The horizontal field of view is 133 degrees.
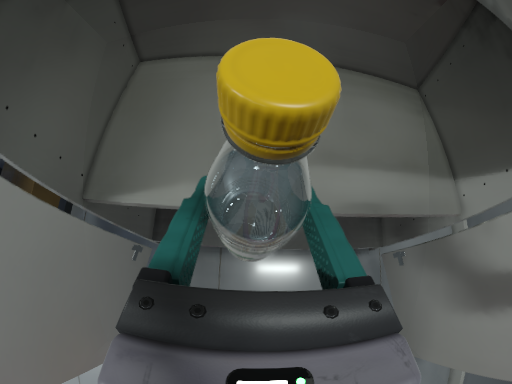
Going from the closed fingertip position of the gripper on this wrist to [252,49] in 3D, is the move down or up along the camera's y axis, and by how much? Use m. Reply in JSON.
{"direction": "up", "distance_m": 0.033}

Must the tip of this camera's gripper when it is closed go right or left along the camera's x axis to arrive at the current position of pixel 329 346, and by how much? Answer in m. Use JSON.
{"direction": "right", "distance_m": 0.019}

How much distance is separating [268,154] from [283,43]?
0.103ft

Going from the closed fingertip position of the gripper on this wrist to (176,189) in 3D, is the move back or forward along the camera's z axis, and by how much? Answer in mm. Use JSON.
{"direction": "forward", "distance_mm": 153}

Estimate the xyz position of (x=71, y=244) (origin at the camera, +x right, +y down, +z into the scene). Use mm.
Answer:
(-323, 92, 283)

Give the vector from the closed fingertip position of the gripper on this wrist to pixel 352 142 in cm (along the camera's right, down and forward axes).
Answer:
(17.8, -8.8, 20.4)

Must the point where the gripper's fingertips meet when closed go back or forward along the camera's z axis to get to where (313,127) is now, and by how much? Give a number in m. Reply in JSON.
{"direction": "back", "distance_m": 0.121}

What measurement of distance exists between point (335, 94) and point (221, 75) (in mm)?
26

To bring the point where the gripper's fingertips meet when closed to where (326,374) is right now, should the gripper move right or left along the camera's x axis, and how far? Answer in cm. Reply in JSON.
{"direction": "right", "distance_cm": 1.6}

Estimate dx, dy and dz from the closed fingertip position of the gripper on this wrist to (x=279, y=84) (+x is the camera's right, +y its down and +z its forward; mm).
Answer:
(5, -20, -125)

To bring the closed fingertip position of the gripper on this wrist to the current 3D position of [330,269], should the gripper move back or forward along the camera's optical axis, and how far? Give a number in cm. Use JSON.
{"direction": "back", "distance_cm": 8.1}

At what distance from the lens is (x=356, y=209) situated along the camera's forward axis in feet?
1.065

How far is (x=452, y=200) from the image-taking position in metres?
0.343

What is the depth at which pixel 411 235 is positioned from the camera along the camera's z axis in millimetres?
513

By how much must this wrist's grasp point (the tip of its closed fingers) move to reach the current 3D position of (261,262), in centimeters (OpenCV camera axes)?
(1.9, 24.1, 55.0)

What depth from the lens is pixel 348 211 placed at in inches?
12.71

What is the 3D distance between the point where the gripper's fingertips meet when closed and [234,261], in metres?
0.600

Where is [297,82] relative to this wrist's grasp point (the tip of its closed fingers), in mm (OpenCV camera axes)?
(10, -21, -124)

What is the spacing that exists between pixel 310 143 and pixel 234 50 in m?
0.031

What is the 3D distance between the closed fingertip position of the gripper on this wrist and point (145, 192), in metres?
0.228
